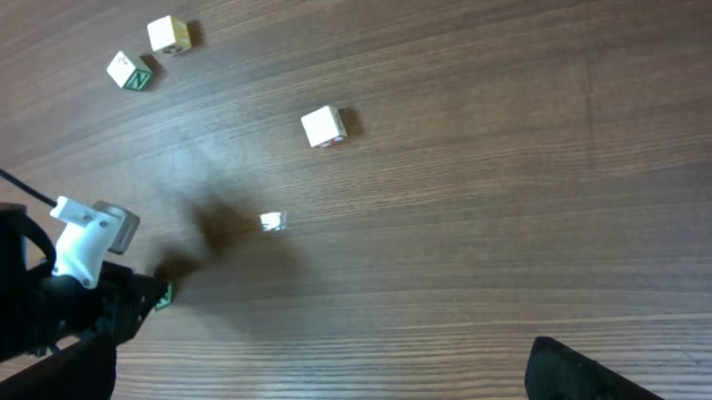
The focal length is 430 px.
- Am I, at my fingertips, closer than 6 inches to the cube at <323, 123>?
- No
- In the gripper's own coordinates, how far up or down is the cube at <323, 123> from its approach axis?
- 1.2 inches down
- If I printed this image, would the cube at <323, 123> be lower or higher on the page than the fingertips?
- Higher
